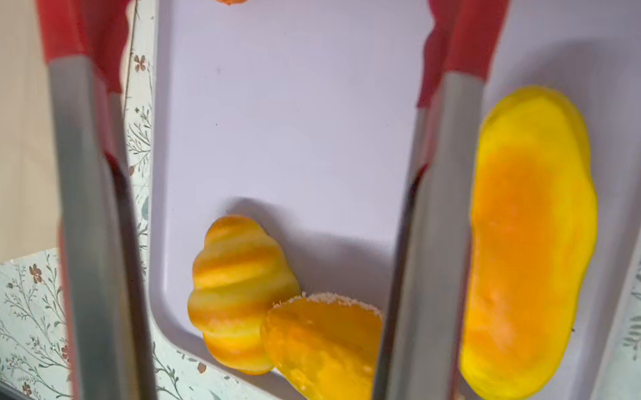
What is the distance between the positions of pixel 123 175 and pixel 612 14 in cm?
20.9

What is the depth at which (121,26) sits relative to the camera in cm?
7.4

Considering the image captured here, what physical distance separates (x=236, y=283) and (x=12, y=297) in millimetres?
322

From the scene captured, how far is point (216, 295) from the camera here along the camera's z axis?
246 mm

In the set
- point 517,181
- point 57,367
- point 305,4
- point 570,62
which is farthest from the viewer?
point 57,367

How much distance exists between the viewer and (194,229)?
30.3 cm

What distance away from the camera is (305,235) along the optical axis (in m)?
0.269

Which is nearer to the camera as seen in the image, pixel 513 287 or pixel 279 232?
pixel 513 287

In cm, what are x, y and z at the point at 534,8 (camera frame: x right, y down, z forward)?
(9.1, -7.9, 20.6)

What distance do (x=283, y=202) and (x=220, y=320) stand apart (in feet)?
0.245

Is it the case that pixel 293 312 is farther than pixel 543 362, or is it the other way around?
pixel 293 312

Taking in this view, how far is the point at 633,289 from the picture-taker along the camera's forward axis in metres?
0.213

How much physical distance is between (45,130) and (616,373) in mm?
331

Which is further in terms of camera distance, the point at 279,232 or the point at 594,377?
the point at 279,232

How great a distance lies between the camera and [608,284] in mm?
211

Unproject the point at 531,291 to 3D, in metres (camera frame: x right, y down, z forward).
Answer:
(0.081, 0.034, 0.189)

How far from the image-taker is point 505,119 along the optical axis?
185mm

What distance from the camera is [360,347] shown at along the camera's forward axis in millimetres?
214

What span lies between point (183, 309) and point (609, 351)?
0.250m

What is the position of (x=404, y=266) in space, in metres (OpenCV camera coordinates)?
(0.011, 0.009, 0.063)

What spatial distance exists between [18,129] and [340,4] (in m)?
0.202

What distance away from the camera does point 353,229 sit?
256mm

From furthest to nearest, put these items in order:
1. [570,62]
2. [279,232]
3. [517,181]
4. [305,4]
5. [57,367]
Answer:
[57,367] > [279,232] > [305,4] > [570,62] > [517,181]
